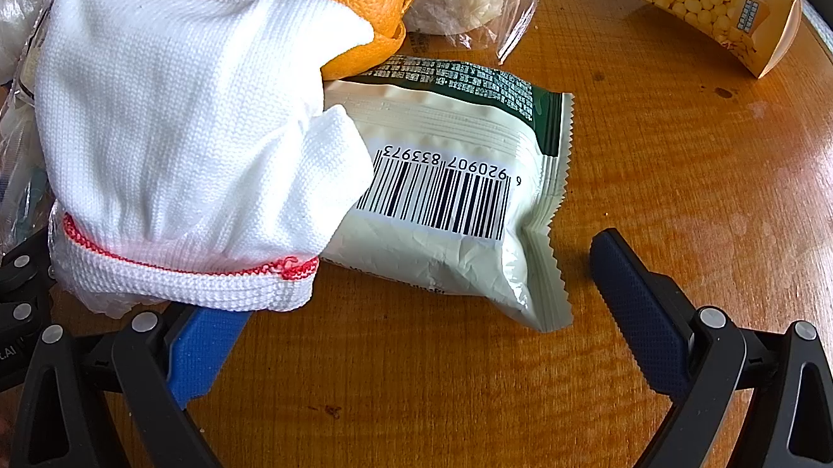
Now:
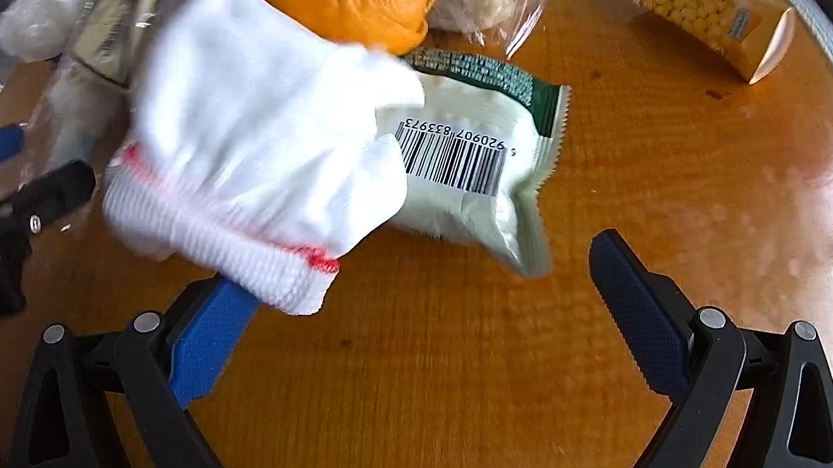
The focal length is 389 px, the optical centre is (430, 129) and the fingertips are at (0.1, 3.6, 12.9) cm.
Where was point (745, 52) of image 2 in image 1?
[754, 45]
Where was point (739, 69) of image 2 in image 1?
[747, 64]
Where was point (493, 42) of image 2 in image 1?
[481, 45]
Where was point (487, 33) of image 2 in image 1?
[474, 35]
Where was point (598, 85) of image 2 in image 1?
[601, 89]
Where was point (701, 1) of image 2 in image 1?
out of view
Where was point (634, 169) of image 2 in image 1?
[648, 183]
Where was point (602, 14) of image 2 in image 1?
[597, 10]
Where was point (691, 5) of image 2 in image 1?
out of view
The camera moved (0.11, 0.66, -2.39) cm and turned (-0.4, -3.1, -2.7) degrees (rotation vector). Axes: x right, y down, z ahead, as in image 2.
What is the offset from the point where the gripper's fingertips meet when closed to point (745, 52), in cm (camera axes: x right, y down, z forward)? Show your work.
Same point in image 1: (754, 45)
Lens distortion: too large to triangulate
Depth by eye ≈ 16.0 cm
Right of the camera ≈ 17.5 cm
Down from the camera ≈ -4.3 cm
From the fingertips = (right, down, depth) − fingertips = (17.5, -4.3, 16.0) − (0.1, 3.6, 12.9) = (17.4, -7.9, 3.1) cm
Would the fingertips close on that exact spot? no
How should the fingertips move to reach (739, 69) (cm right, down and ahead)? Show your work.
Same point in image 1: (747, 64)
Lens distortion: too large to triangulate
Depth by eye ≈ 17.3 cm
Right of the camera ≈ 18.2 cm
Down from the camera ≈ -3.5 cm
From the fingertips = (right, down, depth) − fingertips = (18.2, -3.5, 17.3) − (0.1, 3.6, 12.9) = (18.1, -7.1, 4.4) cm
Would the fingertips close on that exact spot? no
